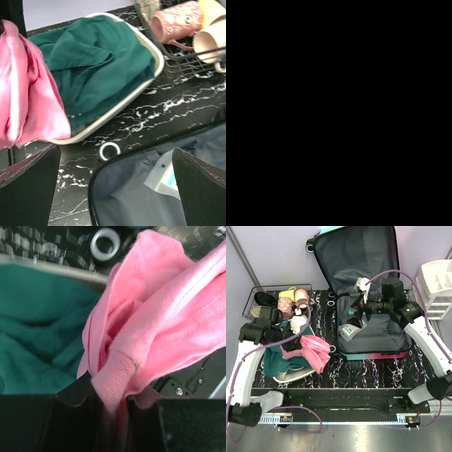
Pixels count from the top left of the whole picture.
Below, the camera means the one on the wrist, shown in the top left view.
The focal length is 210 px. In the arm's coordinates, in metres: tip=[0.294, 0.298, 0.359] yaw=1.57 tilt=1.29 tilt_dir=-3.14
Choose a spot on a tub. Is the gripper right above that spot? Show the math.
Tub: at (158, 65)
Going straight down, the gripper lands at: (120, 198)
Error right in the picture: about 0.098 m
Error up in the picture: about 0.298 m
Picture right, in the arm's axes = (cos(yaw), sin(yaw)) = (cos(1.57), sin(1.57)) = (0.001, 1.000)
Picture up, in the arm's axes = (-sin(yaw), cos(yaw)) = (-1.000, 0.001)
Move = error right * picture right + error up * picture up = 0.098 * (0.001, 1.000) + 0.298 * (-1.000, 0.001) = (-0.298, 0.098) m
Target = tip + move = (0.294, 0.298) + (-0.298, 0.098) = (-0.004, 0.396) m
Distance to move = sqrt((-0.298)^2 + 0.098^2) = 0.314 m
Lined up (within 0.02 m)? 0.314 >= 0.02, so no
